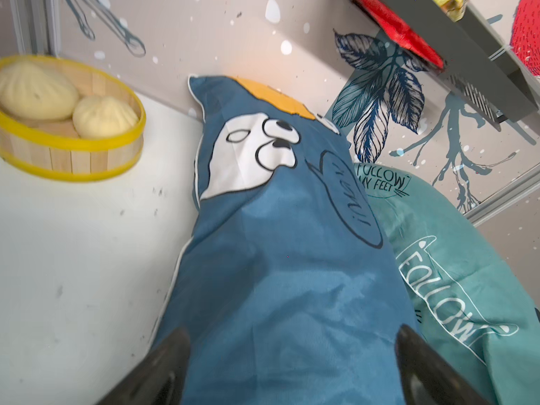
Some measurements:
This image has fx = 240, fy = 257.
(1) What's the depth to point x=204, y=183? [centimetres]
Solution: Somewhere near 28.1 centimetres.
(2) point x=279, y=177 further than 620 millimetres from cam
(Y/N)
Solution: N.
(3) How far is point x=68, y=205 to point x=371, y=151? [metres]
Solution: About 0.648 metres, straight-line.
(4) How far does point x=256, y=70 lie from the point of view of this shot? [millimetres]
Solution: Depth: 503 millimetres.
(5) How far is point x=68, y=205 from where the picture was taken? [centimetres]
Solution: 31.2 centimetres, roughly.
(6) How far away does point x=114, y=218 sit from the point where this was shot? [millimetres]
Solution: It's about 327 millimetres away.
